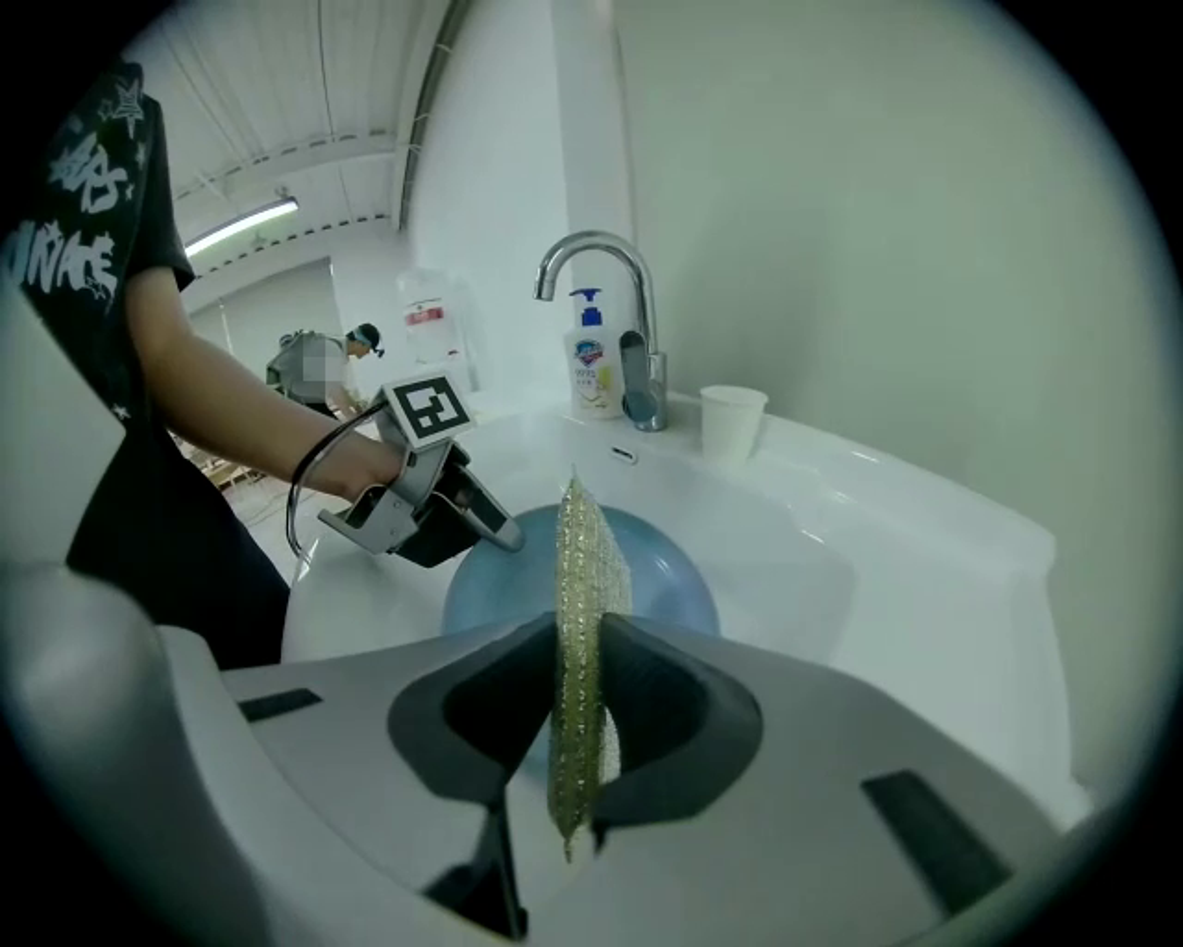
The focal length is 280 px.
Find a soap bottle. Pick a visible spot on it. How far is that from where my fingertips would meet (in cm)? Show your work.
Where the fingertips would meet: pixel (570, 606), depth ≈ 10.7 cm
Soap bottle: pixel (594, 346), depth ≈ 38.5 cm
Forward = object depth - fingertip depth = 38.5 - 10.7 = 27.8 cm
Right of the fingertips ≈ 1.7 cm
Down from the fingertips ≈ -24.1 cm
Total distance = √(forward² + right² + down²) = √(27.8² + 1.7² + (-24.1)²) = 36.8 cm
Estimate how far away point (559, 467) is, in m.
0.52
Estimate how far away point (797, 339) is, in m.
0.35
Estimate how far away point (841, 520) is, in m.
0.21
